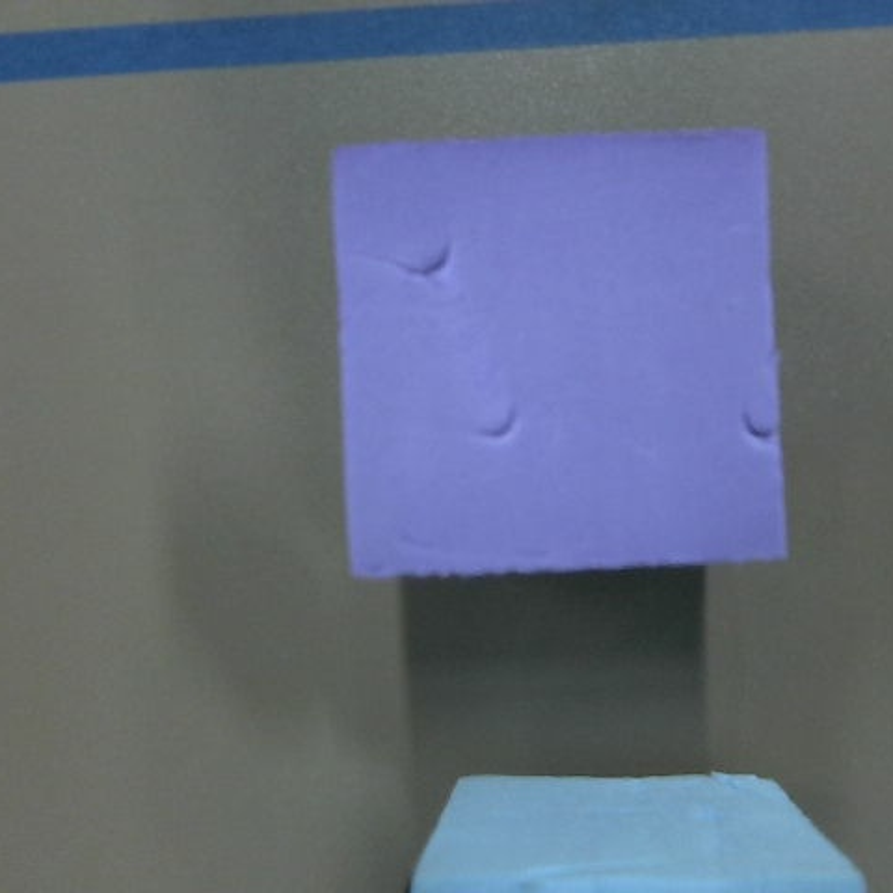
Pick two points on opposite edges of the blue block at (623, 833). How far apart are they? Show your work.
Physical size: about 6.4 cm
Opposite edges: (434, 833), (821, 833)
Size in the image = 821 - 434 = 387 px
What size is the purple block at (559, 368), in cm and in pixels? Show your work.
Physical size: about 6.0 cm
Opposite edges: (548, 137), (569, 568)
Size in the image = sqrt((569 - 548)^2 + (568 - 137)^2) = 432 px
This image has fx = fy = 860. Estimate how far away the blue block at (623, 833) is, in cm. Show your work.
Depth = focal length * physical size / size in the image = 860 * 6.4 / 387 = 14.2 cm
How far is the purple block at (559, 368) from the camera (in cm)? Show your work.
Depth = focal length * physical size / size in the image = 860 * 6.0 / 432 = 11.9 cm
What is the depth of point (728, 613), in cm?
18.0
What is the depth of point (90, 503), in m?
0.181
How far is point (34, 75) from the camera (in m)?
0.180
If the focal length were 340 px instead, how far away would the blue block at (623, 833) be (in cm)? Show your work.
Depth = focal length * physical size / size in the image = 340 * 6.4 / 387 = 5.6 cm
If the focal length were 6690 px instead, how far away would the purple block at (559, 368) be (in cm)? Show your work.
Depth = focal length * physical size / size in the image = 6690 * 6.0 / 432 = 92.9 cm
